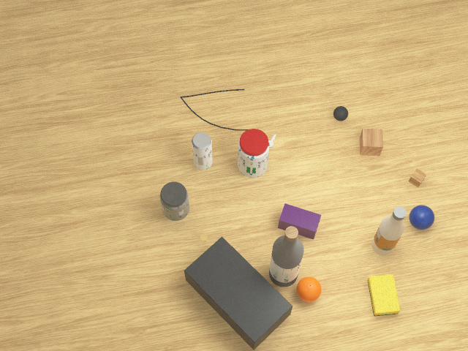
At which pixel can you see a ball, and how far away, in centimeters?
(421, 217), 203.2 centimeters

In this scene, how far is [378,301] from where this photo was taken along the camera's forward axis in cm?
197.1

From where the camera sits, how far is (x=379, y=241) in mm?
1987

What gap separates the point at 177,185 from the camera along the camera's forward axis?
6.629 ft

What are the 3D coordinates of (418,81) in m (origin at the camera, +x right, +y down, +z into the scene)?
(0.547, -0.279, 2.284)

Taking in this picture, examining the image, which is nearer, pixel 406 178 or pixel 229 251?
pixel 229 251

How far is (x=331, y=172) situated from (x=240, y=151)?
0.28 m

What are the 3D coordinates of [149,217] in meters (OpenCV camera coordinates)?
(-0.230, 0.114, 2.096)

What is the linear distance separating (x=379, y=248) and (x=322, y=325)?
0.827ft

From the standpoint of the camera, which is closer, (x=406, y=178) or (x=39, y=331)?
(x=39, y=331)

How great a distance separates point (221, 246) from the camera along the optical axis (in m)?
1.97

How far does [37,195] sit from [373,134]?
37.15 inches

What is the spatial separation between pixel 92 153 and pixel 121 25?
44.0 cm

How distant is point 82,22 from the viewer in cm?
236.9

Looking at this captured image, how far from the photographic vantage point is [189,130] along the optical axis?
2211mm

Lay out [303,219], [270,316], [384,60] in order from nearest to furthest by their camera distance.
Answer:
[270,316] → [303,219] → [384,60]

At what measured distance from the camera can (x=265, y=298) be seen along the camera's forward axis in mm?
1916

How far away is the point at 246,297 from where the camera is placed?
1.92 metres
